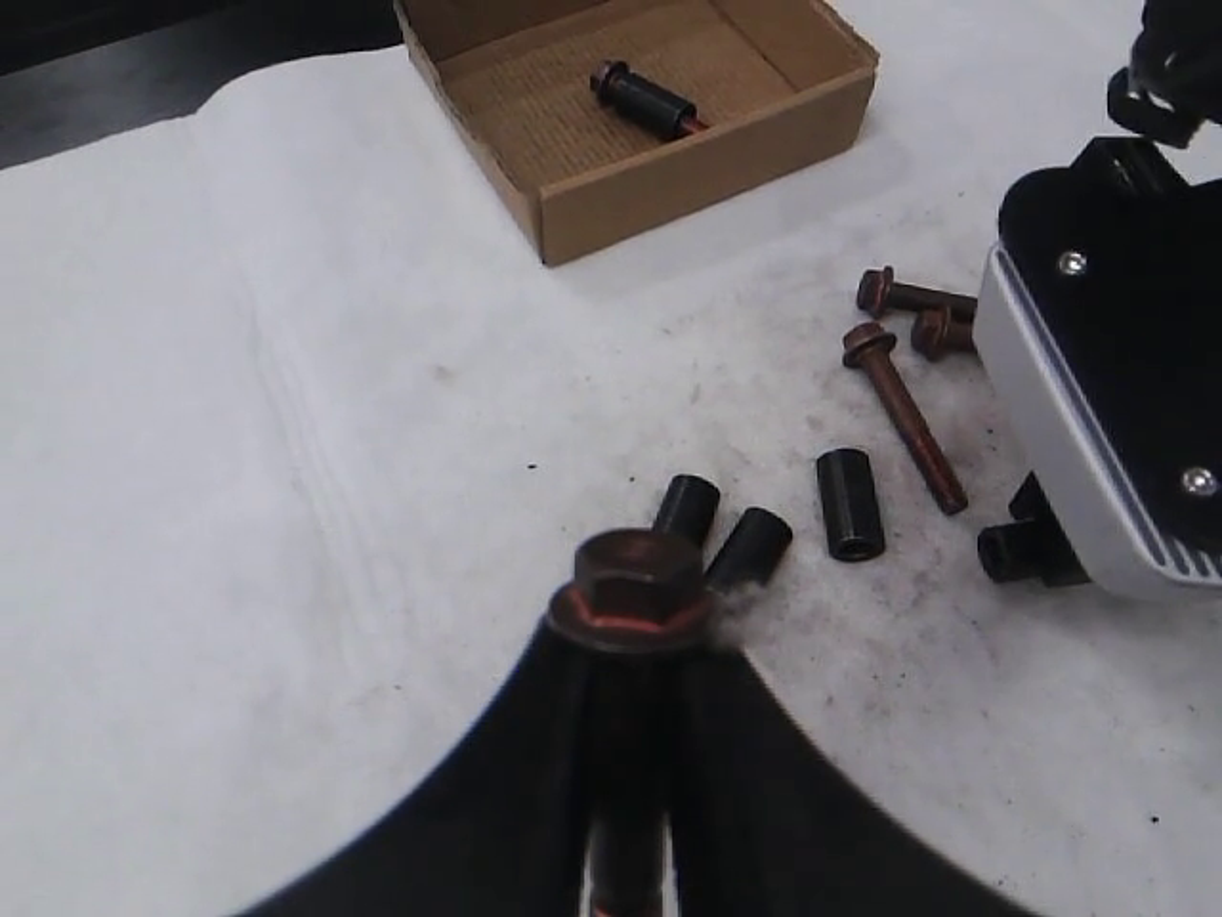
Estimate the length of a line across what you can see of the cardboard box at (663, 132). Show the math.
Physical size ≈ 16.8 cm
Edges: (461, 132), (858, 132)
Size in the image = 858 − 461 = 397 px
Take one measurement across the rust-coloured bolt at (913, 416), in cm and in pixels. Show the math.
Physical size ≈ 7.0 cm
Edges: (855, 328), (967, 497)
Size in the image = √((967 − 855)² + (497 − 328)²) = 203 px
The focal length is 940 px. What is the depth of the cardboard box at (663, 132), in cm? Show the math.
Depth = focal length × physical size ÷ size in the image = 940 × 16.8 ÷ 397 = 39.8 cm
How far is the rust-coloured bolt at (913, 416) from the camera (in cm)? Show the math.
Depth = focal length × physical size ÷ size in the image = 940 × 7.0 ÷ 203 = 32.4 cm
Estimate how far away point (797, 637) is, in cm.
29.3
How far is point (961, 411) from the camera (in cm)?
33.9
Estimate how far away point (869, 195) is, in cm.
40.0
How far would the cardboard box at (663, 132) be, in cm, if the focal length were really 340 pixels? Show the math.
Depth = focal length × physical size ÷ size in the image = 340 × 16.8 ÷ 397 = 14.4 cm
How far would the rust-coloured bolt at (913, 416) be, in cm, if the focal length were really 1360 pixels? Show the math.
Depth = focal length × physical size ÷ size in the image = 1360 × 7.0 ÷ 203 = 46.9 cm
